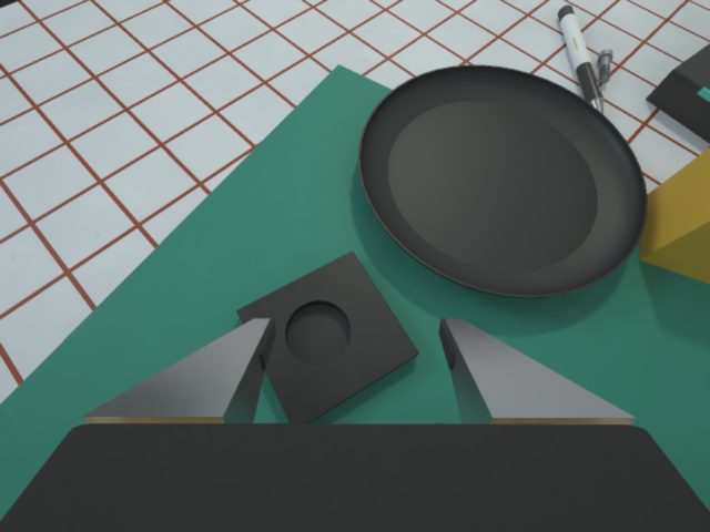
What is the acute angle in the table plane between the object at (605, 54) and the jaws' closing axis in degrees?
approximately 73°

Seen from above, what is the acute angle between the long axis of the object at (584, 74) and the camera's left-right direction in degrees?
approximately 88°

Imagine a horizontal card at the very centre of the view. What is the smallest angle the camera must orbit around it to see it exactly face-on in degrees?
approximately 24°

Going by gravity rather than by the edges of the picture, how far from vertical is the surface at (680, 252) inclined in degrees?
approximately 0°

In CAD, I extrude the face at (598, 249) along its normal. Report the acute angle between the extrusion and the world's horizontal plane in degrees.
approximately 66°

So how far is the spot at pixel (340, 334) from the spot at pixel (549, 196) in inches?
approximately 6 inches

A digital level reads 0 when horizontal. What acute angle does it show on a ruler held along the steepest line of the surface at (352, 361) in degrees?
approximately 0°

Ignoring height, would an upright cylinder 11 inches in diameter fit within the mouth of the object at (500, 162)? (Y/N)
N

